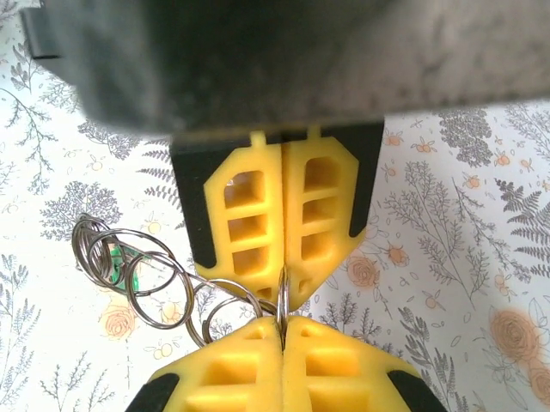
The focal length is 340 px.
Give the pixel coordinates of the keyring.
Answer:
(173, 287)

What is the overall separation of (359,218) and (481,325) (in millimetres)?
260

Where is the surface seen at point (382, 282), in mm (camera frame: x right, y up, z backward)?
(92, -67, -292)

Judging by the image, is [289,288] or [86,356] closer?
[289,288]

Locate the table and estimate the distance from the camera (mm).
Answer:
[481,258], 318 mm

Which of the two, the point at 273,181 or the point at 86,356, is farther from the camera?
the point at 86,356

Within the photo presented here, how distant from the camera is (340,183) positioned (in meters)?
0.09

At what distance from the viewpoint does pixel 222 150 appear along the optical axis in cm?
7.8

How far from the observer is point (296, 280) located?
0.11m

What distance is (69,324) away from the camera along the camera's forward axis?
241 mm

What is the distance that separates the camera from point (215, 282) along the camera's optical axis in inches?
3.85

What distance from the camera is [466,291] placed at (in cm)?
30.0

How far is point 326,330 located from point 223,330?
0.638ft

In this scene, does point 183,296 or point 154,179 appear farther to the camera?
point 154,179

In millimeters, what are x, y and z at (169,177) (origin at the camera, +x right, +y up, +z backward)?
(-98, 26, -306)

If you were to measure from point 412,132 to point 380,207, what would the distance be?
11.1 centimetres

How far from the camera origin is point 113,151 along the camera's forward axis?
0.31 m

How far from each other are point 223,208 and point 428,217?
0.962 feet

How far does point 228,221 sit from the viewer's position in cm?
8.7
